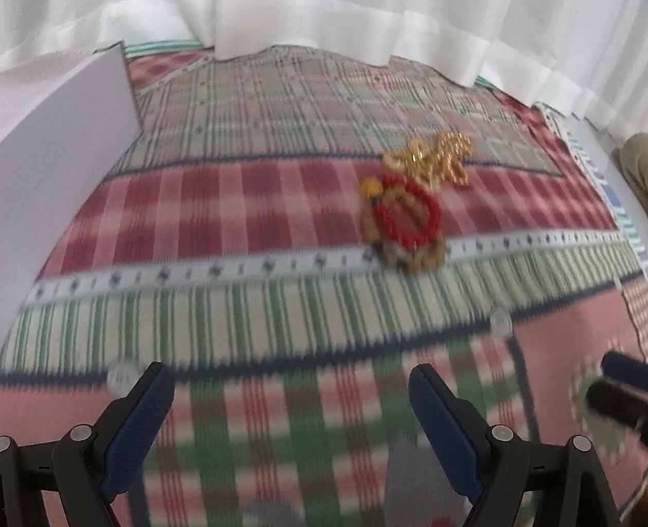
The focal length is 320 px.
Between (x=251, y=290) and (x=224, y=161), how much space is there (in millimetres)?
116

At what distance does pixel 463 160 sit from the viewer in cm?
29.2

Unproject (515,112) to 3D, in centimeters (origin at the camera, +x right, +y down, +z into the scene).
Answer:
(32.1, -24.8, 40.9)

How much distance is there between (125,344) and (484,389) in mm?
216

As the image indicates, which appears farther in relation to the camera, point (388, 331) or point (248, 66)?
point (248, 66)

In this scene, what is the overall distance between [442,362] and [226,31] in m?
0.410

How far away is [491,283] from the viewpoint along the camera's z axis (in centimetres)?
21.4

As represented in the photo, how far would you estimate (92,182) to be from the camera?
196mm

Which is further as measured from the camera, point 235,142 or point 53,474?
point 235,142

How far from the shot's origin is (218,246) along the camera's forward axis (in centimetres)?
19.3

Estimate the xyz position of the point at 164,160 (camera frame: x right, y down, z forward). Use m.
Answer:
(-0.127, -0.087, 0.226)

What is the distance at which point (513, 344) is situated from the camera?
7.45 inches

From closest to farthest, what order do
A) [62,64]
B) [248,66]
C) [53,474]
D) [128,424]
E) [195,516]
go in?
1. [53,474]
2. [128,424]
3. [195,516]
4. [62,64]
5. [248,66]

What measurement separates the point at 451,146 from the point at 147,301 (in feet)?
0.990

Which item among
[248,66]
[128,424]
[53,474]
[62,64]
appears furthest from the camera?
[248,66]

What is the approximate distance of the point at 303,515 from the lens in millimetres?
120

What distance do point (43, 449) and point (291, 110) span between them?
1.030ft

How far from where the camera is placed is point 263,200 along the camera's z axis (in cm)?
21.8

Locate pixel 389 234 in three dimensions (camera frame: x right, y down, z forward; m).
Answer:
(0.044, -0.019, 0.209)

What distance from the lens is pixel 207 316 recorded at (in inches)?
6.61

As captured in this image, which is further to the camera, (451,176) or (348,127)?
(348,127)

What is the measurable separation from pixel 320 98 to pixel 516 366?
0.998 ft

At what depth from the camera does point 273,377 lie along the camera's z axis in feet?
0.515
